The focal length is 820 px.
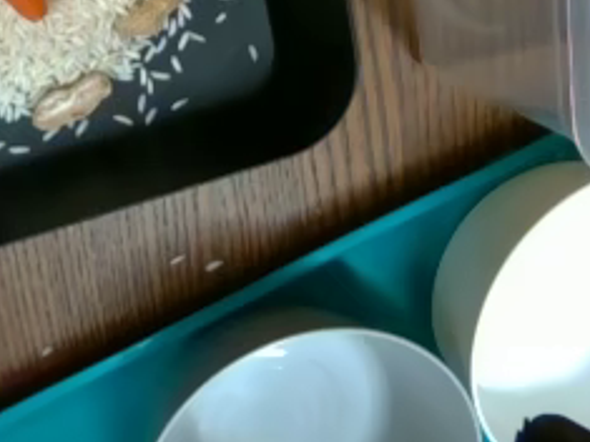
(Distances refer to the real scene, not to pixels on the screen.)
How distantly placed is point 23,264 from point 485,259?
15.5 cm

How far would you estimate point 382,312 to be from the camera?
1.061 feet

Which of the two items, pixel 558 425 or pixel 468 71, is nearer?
pixel 558 425

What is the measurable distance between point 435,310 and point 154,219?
11.1 cm

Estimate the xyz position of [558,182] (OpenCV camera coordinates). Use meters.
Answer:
(0.084, -0.014, 0.290)

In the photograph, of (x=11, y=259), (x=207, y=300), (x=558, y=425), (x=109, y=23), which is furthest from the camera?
(x=207, y=300)

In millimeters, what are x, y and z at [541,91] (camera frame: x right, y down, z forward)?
(62, -34, 224)

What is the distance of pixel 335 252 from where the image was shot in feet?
0.964

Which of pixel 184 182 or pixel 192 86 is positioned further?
pixel 192 86

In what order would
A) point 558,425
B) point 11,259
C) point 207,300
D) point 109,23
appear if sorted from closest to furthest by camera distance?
1. point 558,425
2. point 109,23
3. point 11,259
4. point 207,300

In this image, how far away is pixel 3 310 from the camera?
27.1cm

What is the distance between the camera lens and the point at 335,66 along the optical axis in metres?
0.249

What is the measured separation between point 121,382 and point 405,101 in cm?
14.3

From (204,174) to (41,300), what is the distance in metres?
0.077

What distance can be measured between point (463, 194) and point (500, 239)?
0.106 feet

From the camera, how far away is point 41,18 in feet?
0.758

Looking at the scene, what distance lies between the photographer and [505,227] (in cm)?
29.0

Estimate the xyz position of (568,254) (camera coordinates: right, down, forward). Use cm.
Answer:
(10.2, 1.2, 34.3)

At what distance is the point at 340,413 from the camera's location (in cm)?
32.8

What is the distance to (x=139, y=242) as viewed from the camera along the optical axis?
0.281 m

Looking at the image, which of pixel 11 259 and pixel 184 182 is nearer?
pixel 184 182

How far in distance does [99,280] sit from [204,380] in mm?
52

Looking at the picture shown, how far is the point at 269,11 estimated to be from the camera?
266 mm
